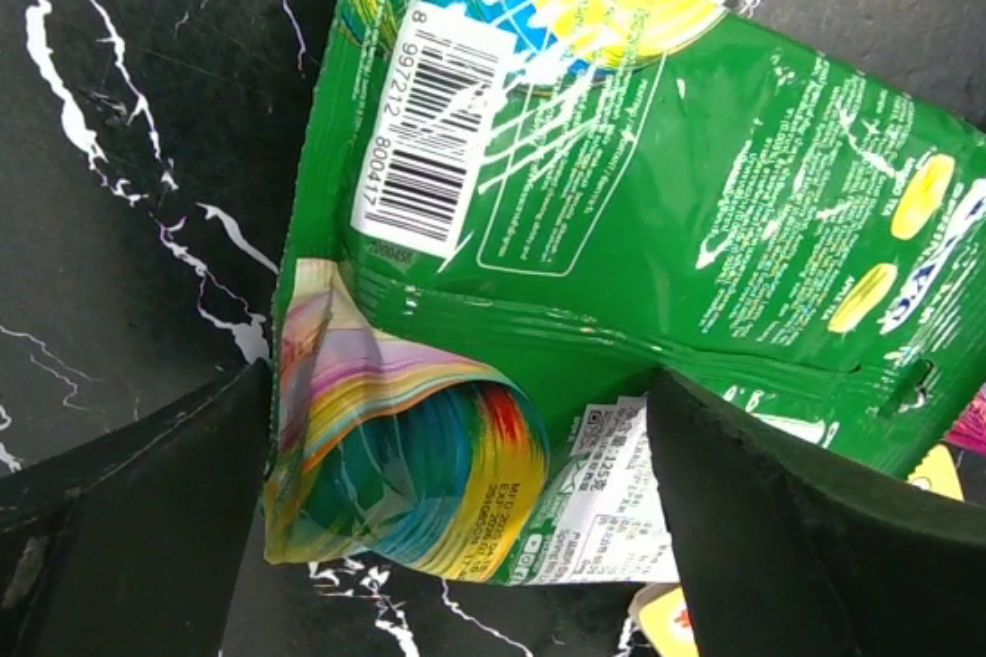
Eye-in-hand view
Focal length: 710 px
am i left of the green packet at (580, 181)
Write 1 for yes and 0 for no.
1
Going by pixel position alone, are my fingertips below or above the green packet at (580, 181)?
Below.
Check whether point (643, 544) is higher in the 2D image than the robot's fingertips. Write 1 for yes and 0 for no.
0.
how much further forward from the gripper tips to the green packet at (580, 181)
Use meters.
0.01 m.
